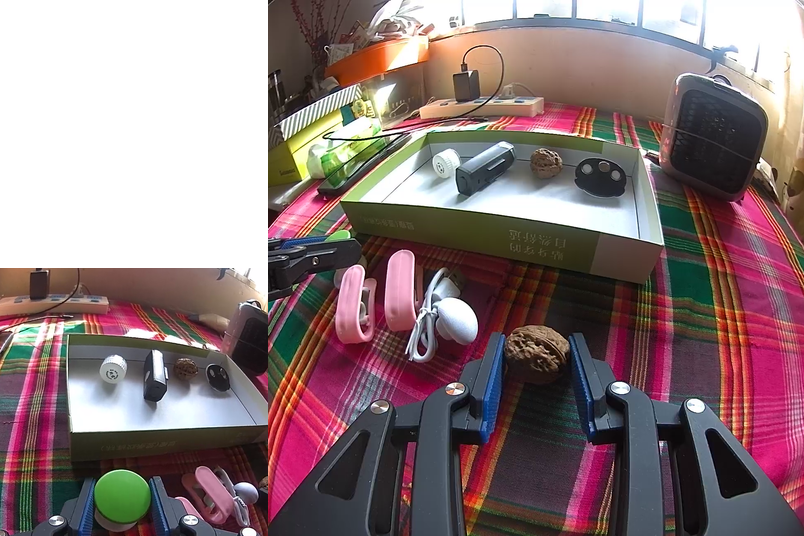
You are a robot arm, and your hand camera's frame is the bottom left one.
the white cap @ (112, 369), width
[a] 0.027 meters [b] 0.012 meters
=> a
